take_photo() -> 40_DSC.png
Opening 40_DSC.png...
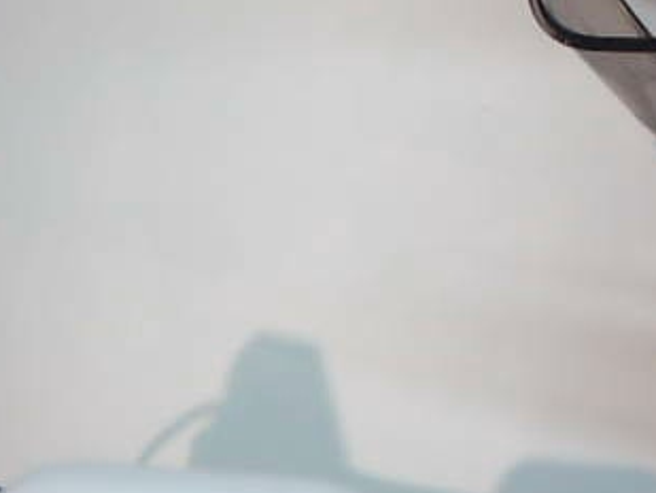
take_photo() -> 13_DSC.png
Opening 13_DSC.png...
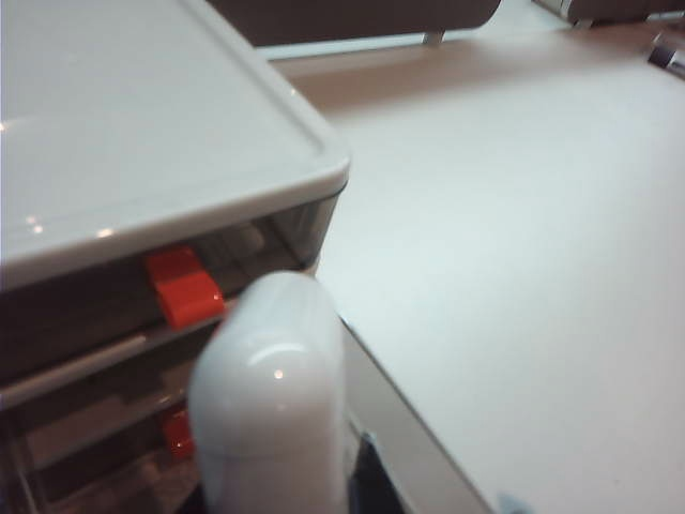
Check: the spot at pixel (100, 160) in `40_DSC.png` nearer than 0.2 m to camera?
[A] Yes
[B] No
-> B
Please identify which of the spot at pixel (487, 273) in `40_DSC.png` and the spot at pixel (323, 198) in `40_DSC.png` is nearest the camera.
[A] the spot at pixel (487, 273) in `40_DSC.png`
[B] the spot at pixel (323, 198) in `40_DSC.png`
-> A
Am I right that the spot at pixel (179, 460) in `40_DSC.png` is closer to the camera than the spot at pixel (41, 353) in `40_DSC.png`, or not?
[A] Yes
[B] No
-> A
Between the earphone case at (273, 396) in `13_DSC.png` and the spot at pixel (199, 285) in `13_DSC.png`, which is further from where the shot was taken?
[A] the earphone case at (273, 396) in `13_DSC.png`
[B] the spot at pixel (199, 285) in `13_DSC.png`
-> B
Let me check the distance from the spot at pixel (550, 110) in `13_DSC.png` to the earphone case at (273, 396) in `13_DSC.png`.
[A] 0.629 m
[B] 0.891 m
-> A
